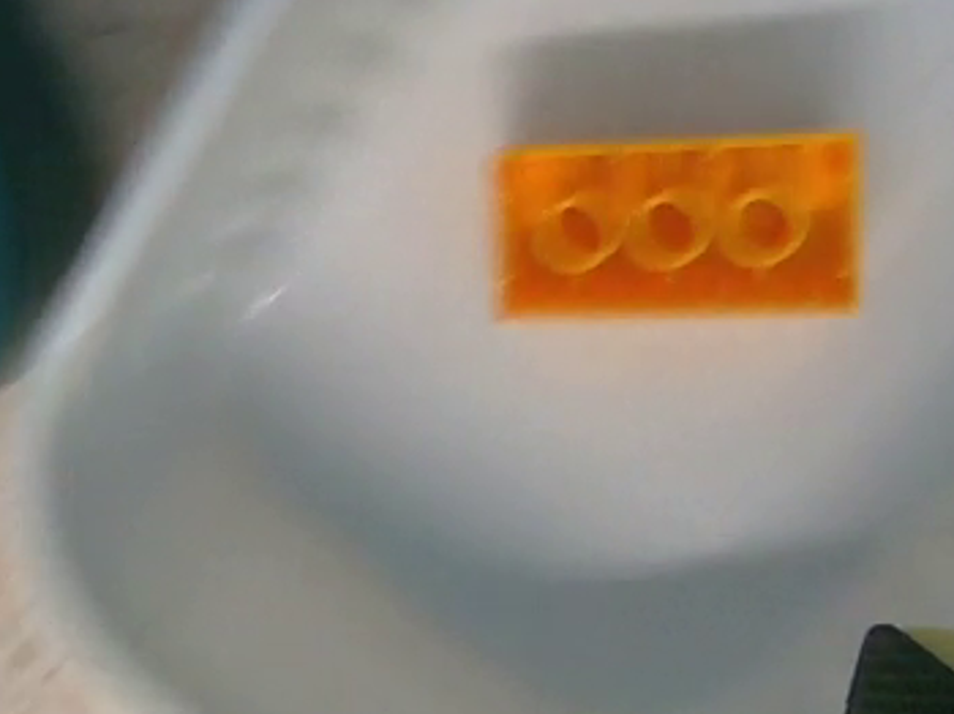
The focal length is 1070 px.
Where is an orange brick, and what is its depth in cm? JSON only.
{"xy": [690, 227], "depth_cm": 19.0}
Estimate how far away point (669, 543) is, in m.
0.220
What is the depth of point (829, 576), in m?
0.215
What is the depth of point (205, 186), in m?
0.190
